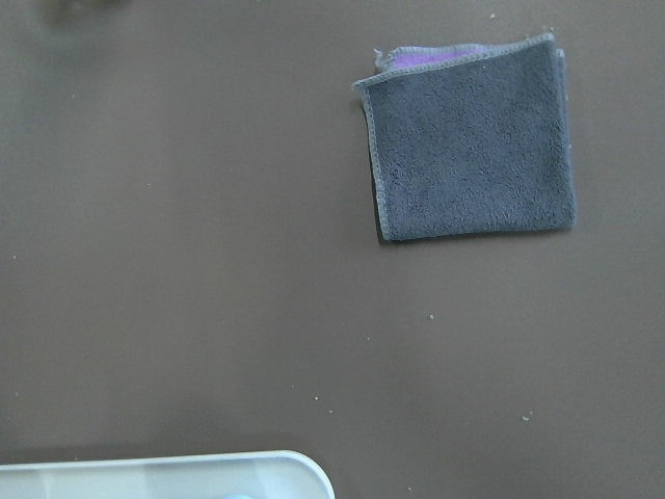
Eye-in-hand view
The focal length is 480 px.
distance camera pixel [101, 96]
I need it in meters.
roughly 0.385 m
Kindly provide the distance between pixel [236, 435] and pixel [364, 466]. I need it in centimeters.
roughly 9.2 cm
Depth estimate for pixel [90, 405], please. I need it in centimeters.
roughly 36.3 cm
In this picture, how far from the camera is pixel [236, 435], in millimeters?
roughly 338 mm
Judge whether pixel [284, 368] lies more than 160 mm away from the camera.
yes
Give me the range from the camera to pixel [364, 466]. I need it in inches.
roughly 12.6 in
